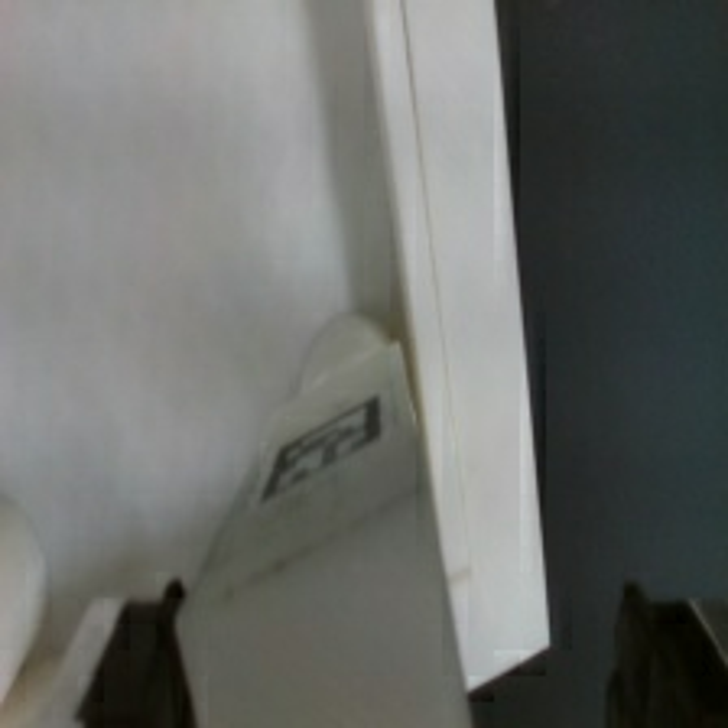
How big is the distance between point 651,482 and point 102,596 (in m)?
0.179

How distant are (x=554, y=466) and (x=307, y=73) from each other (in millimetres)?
105

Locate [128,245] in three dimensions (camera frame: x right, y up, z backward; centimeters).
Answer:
(-6.7, 1.8, -14.4)

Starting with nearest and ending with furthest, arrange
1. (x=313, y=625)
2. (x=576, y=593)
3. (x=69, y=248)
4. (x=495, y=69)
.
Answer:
1. (x=313, y=625)
2. (x=495, y=69)
3. (x=69, y=248)
4. (x=576, y=593)

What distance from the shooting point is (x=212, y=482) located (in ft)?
0.514

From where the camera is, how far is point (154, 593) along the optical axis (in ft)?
0.525

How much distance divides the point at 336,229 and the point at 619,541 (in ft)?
0.373

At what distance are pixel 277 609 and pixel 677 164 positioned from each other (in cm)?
15.0

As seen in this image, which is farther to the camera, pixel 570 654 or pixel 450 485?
pixel 570 654

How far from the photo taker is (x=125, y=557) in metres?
0.158

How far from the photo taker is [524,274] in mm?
159

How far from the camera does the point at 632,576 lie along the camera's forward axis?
7.04 inches

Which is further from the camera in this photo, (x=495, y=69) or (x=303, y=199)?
(x=303, y=199)

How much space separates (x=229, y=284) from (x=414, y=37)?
0.216 ft

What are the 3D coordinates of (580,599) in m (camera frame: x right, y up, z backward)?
(0.073, -0.047, -0.178)

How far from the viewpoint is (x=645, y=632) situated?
7.6cm

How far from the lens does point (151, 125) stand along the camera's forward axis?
0.460 ft

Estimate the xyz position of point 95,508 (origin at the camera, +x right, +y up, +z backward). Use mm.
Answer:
(-82, -25, -155)

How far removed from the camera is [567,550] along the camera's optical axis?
0.175m

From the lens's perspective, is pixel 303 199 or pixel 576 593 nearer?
pixel 303 199

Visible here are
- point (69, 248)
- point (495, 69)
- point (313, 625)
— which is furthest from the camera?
point (69, 248)

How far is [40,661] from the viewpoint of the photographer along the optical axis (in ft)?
0.518

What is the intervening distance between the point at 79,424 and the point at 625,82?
6.71 inches
